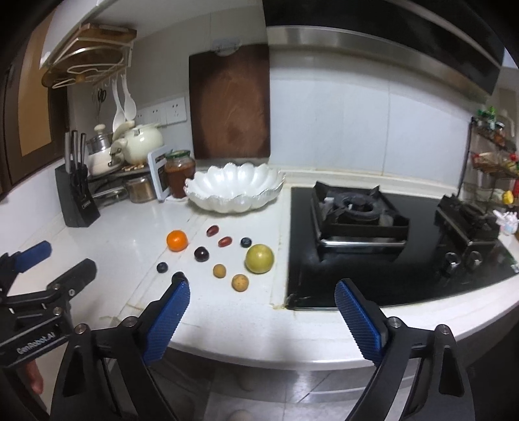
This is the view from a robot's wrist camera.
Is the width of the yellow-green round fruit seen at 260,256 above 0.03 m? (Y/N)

Y

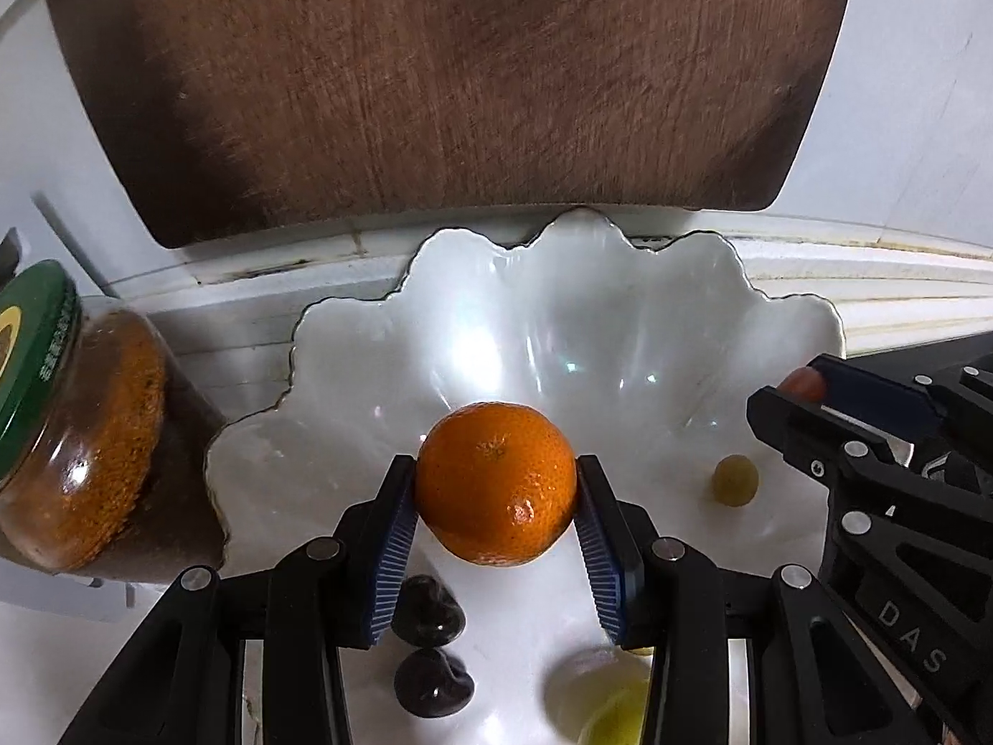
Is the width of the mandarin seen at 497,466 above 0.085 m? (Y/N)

N

